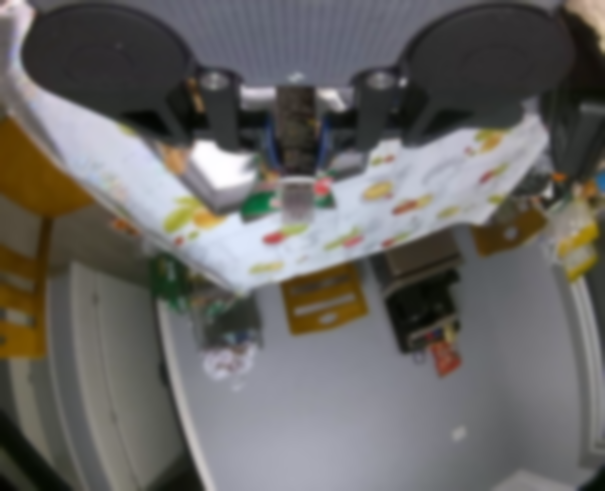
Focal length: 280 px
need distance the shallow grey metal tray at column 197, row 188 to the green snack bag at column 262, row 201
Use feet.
Roughly 0.3 feet.
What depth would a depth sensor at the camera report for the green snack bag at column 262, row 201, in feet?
Roughly 0.8 feet.
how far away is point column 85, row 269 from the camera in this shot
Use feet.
Roughly 6.2 feet.
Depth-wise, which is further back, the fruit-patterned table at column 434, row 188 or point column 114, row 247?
Point column 114, row 247.
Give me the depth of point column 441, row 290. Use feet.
Roughly 4.7 feet.
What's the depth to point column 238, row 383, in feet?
Roughly 4.1 feet.
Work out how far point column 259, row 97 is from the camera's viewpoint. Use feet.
Roughly 0.7 feet.
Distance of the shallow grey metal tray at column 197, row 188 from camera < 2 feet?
Yes.
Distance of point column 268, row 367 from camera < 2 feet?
No.
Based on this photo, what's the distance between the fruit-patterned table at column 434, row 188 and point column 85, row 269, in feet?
Roughly 8.3 feet.
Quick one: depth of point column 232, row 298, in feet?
Roughly 4.8 feet.
